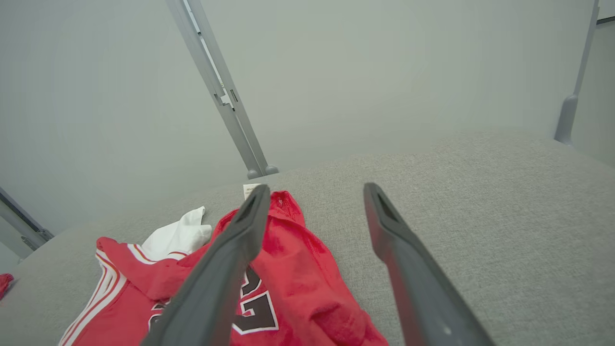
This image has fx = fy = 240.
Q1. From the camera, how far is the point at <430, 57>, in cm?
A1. 62.0 centimeters.

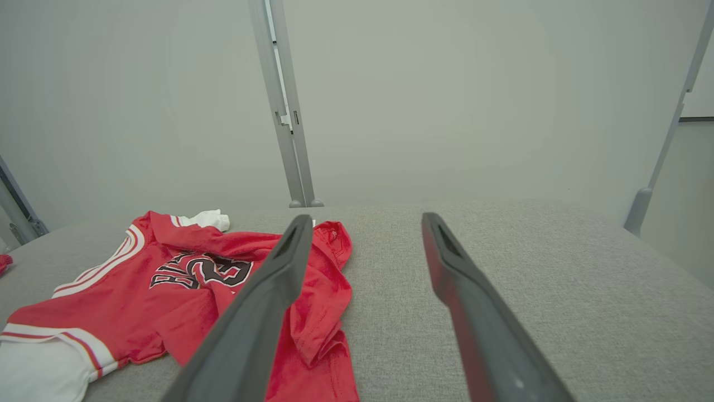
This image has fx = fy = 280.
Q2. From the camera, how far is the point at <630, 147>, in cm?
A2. 68.9 centimeters.

